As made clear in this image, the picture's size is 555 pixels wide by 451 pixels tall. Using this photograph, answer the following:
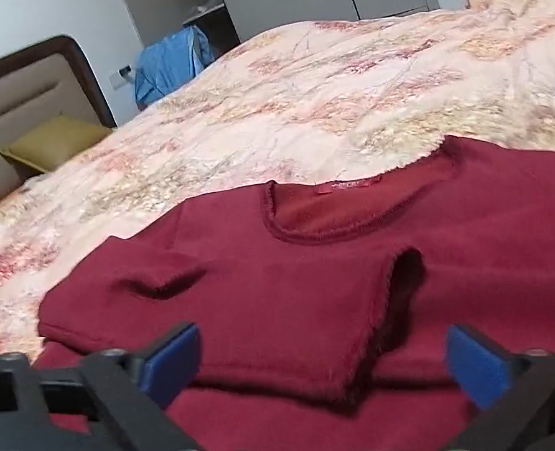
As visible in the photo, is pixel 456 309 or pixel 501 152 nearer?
pixel 456 309

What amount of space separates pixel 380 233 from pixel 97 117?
83.36 inches

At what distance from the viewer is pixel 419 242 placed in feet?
0.834

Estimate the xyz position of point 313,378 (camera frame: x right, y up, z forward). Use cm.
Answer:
(1.5, -6.7, 19.4)

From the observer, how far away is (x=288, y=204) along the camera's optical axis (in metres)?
0.389

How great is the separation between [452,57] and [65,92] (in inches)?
74.31

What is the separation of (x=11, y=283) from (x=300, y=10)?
254.8 cm

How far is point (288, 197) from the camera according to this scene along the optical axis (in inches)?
15.72

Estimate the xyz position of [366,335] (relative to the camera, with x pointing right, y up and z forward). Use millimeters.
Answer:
(38, -48, 193)

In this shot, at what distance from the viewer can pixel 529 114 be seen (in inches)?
14.36

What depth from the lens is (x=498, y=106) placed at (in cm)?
40.8

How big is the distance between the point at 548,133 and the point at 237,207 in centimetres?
27.6

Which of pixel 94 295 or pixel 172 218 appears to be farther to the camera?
pixel 172 218

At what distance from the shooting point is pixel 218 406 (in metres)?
0.208

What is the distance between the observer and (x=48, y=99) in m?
1.886

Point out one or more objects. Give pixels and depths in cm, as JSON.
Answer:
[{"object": "olive cushion", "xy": [50, 147], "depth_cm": 166.3}]

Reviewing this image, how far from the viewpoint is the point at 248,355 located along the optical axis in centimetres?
23.0

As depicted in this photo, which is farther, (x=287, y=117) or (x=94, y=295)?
(x=287, y=117)
